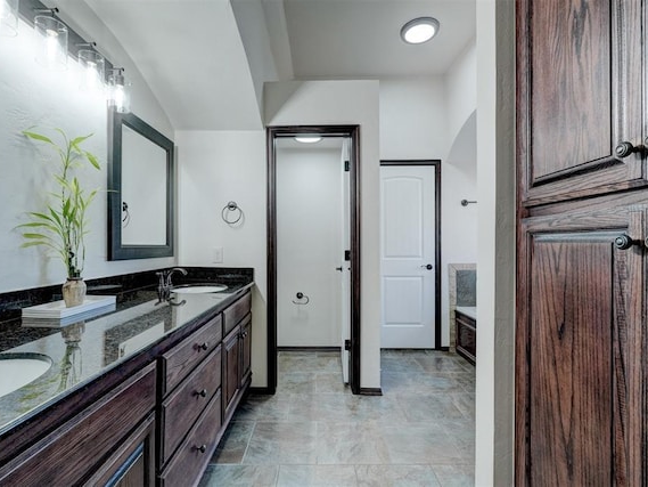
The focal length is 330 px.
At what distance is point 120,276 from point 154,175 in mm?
769

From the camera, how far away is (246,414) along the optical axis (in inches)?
89.1

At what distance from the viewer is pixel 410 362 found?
3.32 meters

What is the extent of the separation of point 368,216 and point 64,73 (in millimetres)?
1931

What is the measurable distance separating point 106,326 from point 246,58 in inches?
66.7

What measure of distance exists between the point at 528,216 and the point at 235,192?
6.86 feet

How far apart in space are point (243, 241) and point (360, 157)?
1.11m

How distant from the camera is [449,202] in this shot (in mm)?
3648

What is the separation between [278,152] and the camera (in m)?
3.71

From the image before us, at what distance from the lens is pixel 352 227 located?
103 inches

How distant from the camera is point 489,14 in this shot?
1.05m

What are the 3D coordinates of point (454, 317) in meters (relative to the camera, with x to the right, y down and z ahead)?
(1.40, 0.79, 3.61)

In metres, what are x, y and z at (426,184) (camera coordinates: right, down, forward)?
(1.10, -0.64, 3.64)

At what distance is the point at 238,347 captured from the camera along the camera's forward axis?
2.13 metres

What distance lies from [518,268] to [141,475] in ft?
4.12

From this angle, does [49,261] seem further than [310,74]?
No

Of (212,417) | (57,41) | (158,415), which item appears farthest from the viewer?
(212,417)

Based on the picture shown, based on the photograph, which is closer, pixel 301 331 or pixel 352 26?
pixel 352 26

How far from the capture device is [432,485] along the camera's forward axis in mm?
1630

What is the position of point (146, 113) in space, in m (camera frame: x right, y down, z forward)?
(-1.16, -0.84, 2.14)

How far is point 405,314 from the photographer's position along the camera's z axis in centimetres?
369

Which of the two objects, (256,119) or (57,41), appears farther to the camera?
(256,119)

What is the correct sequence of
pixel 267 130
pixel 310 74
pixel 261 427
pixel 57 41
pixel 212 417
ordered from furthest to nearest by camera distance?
pixel 310 74
pixel 267 130
pixel 261 427
pixel 212 417
pixel 57 41
